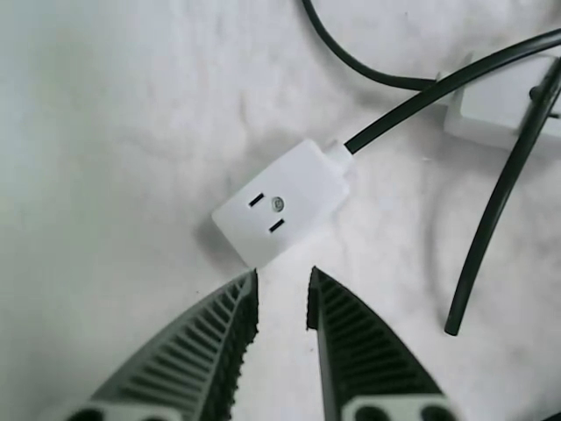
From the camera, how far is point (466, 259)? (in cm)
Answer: about 12.8 cm
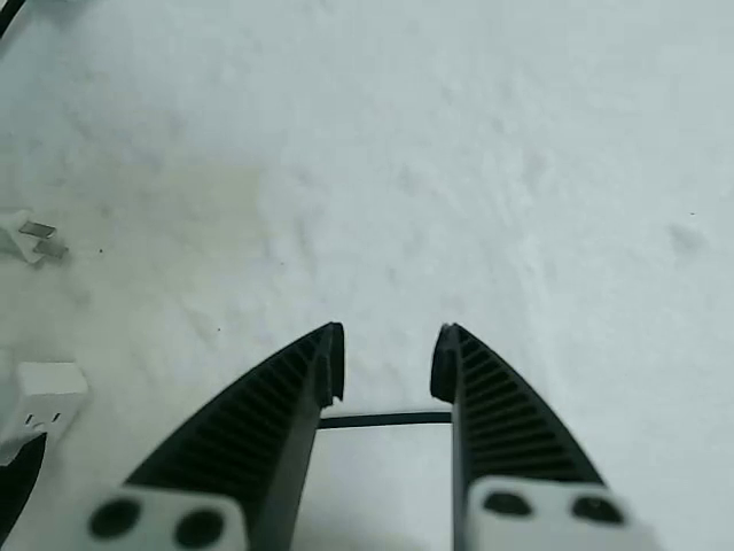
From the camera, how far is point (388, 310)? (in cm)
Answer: about 24.2 cm
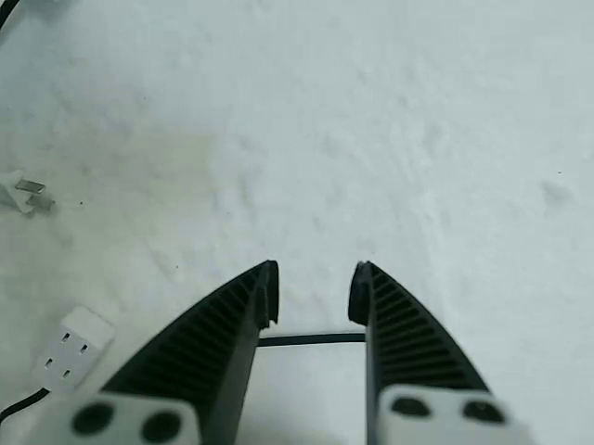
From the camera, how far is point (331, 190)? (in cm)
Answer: about 23.2 cm
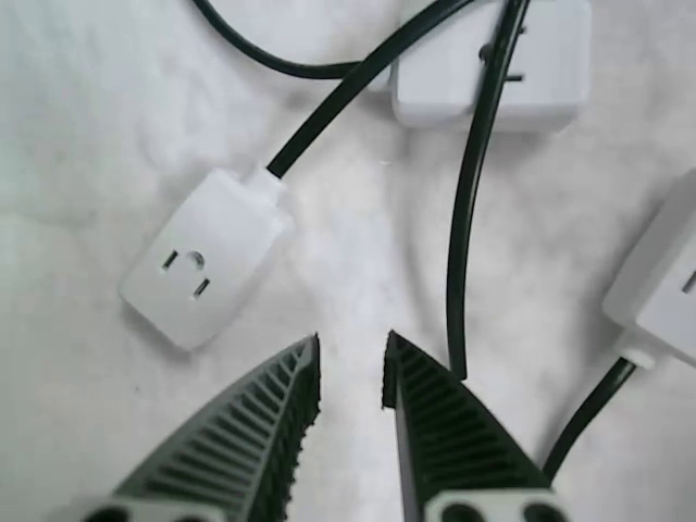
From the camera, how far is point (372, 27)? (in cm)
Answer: about 13.0 cm
